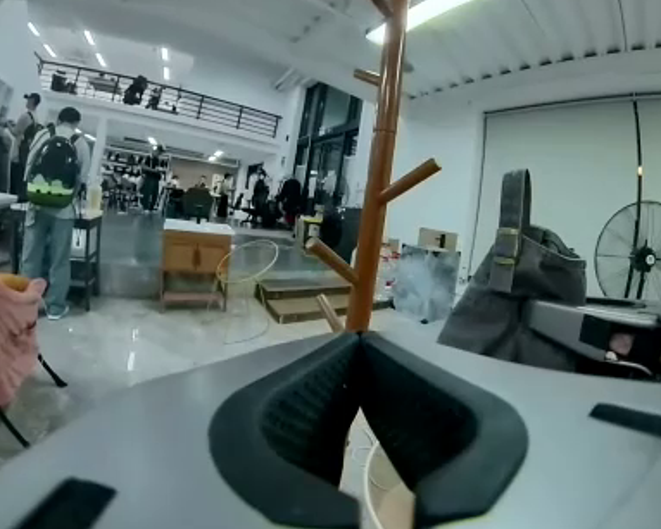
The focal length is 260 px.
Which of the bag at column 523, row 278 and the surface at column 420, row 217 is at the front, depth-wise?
The bag at column 523, row 278

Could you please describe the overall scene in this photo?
The photo shows a spacious indoor workspace with white walls, a shiny floor and a railed upper level where people are working. A brown wooden post with pegs stands in front of the camera, with a dark grey bag to its right. On the left, a person stands with their back to the camera, and a small wooden cabinet sits further back.

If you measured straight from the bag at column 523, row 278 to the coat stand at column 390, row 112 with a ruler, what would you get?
27 cm

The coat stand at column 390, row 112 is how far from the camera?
31 cm

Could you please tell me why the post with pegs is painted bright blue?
It isn't blue; it's brown.

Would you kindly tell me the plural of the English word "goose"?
Geese.

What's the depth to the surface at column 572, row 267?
16 cm

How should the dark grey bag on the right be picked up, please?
Lift it by its upright strap.

